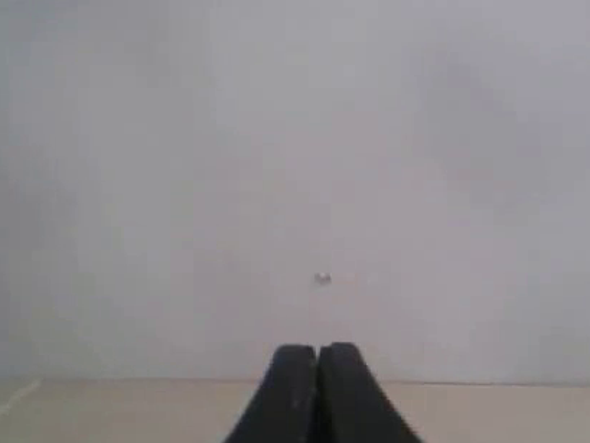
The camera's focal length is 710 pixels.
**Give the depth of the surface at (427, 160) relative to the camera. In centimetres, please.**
roughly 58.7 centimetres

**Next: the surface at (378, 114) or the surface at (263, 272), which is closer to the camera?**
the surface at (378, 114)

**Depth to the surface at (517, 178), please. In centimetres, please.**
roughly 56.9 centimetres

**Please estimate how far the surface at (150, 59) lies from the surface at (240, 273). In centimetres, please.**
roughly 21.9 centimetres

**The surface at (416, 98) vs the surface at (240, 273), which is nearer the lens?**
the surface at (416, 98)

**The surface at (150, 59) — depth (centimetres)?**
roughly 62.7 centimetres

